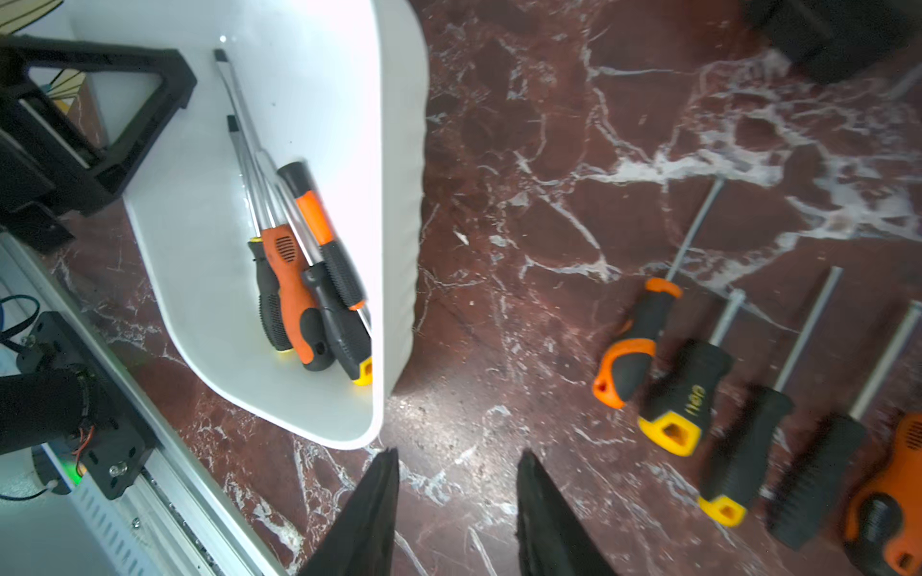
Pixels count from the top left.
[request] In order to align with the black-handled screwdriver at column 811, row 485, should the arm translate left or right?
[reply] Confirmed: right.
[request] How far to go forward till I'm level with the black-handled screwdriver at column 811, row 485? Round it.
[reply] Around 2 in to go.
